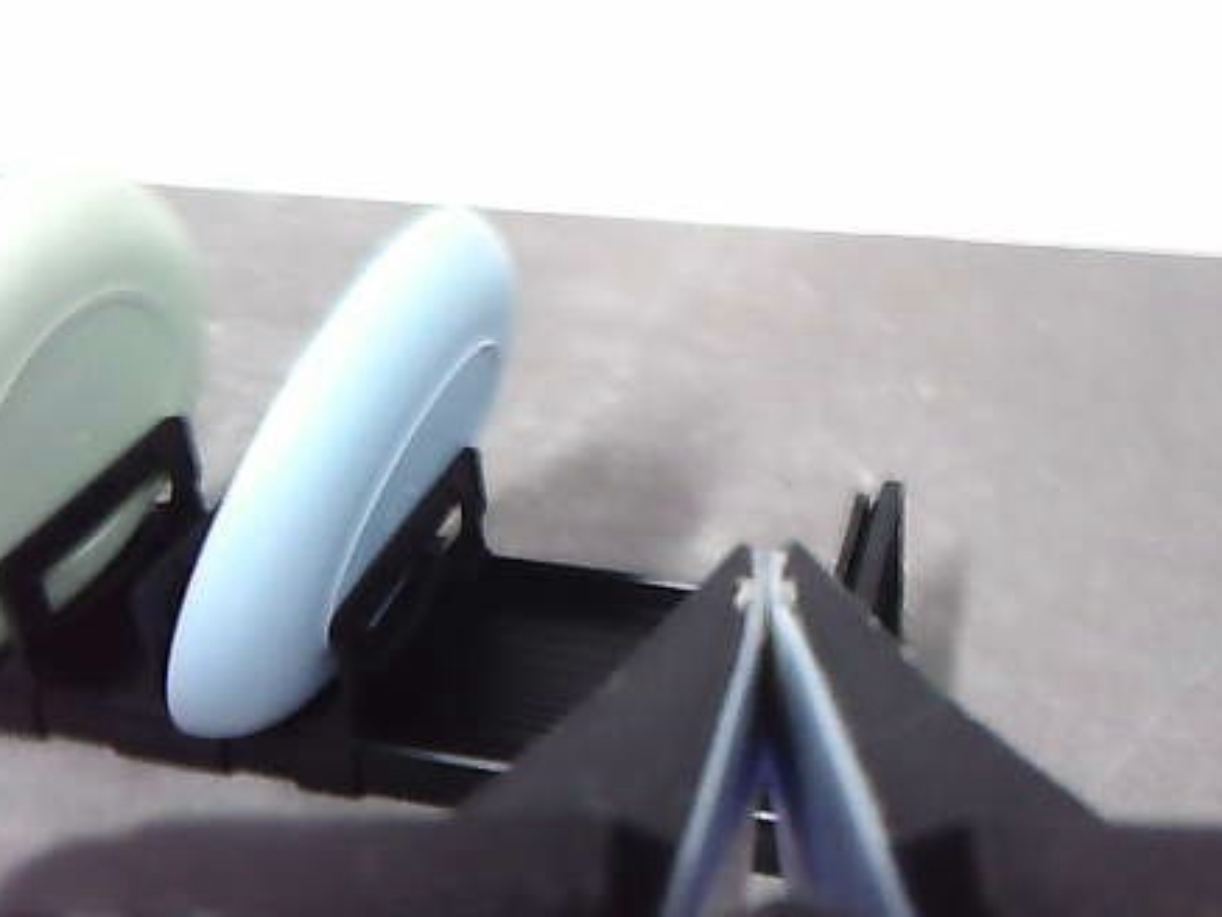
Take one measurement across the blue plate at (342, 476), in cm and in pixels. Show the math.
Physical size ≈ 18.5 cm
Edge pixels: (181, 731), (493, 230)
Size in the image = √((493 − 181)² + (731 − 230)²) = 590 px
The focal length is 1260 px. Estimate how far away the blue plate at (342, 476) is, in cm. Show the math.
Depth = focal length × physical size / size in the image = 1260 × 18.5 / 590 = 39.5 cm
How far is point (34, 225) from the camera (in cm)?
42.9
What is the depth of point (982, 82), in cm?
79.0
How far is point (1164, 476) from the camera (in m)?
0.591
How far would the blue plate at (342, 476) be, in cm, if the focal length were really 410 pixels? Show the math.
Depth = focal length × physical size / size in the image = 410 × 18.5 / 590 = 12.9 cm
